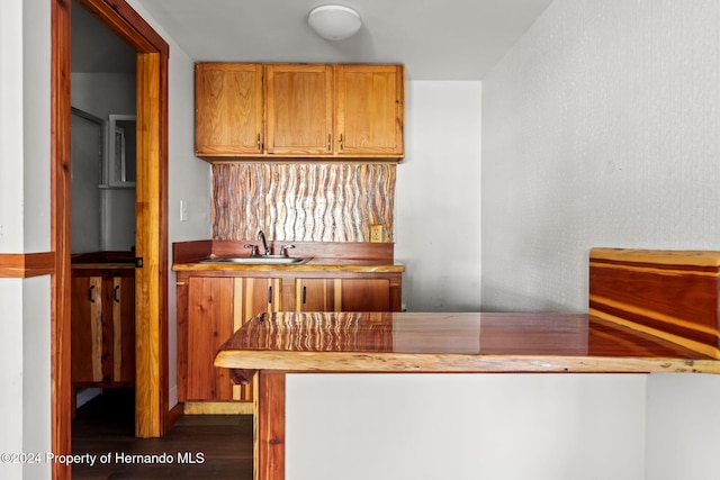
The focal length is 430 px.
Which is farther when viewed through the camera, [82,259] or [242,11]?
[82,259]

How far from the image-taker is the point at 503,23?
2.40 metres

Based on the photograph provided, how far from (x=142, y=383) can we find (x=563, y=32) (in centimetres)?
285

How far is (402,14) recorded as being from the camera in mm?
2324

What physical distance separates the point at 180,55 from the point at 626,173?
2.62 meters

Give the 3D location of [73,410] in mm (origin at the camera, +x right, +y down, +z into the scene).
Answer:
(-1814, 1084, 2729)

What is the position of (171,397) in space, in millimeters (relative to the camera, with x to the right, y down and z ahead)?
(-1136, 949, 2596)

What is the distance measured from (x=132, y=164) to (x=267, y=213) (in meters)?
1.13

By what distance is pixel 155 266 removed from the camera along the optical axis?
2449 millimetres

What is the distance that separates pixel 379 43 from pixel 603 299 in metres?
1.99

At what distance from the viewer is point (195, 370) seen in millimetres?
2689

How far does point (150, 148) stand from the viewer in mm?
2459

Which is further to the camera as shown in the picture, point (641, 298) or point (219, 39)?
point (219, 39)

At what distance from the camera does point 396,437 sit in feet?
3.72

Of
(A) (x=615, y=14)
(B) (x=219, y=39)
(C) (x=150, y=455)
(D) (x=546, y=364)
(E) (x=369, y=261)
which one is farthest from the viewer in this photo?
(E) (x=369, y=261)

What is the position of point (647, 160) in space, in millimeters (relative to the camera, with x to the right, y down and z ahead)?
(930, -259, 1394)

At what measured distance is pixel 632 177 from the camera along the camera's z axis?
4.84 feet

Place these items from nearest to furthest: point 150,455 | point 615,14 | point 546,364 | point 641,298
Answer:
point 546,364 < point 641,298 < point 615,14 < point 150,455

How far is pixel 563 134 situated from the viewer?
1.99m

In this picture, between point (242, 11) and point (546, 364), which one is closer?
point (546, 364)

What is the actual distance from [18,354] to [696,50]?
88.4 inches

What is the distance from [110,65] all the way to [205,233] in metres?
1.40

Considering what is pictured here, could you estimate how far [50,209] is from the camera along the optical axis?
1584 millimetres
